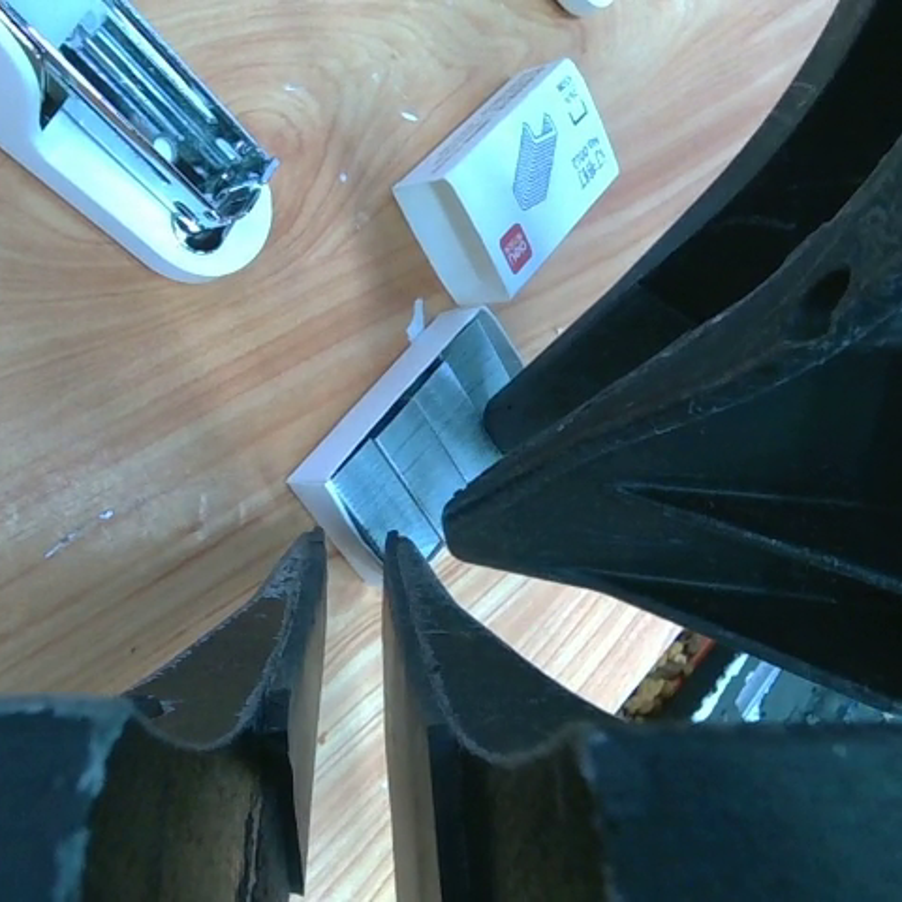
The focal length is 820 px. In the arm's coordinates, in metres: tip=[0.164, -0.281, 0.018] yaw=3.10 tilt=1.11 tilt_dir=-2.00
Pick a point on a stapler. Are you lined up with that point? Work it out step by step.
Stapler: pixel (51, 70)
Where the gripper would land, going straight down: (354, 553)
Error right in the image ≈ -0.061 m
Error up in the image ≈ 0.066 m
Image right, in the arm's axes = (cos(yaw), sin(yaw)) = (cos(3.10), sin(3.10)) = (-0.999, 0.042)
Image up, in the arm's axes = (-sin(yaw), cos(yaw)) = (-0.042, -0.999)
Move = error right × image right + error up × image up = -0.061 × (-0.999, 0.042) + 0.066 × (-0.042, -0.999) = (0.058, -0.068) m
New position = tip + move = (0.164, -0.281) + (0.058, -0.068) = (0.222, -0.349) m
Distance to move = √(0.058² + (-0.068)²) = 0.089 m
Lined up (within 0.02 m)? 0.089 ≥ 0.02, so no
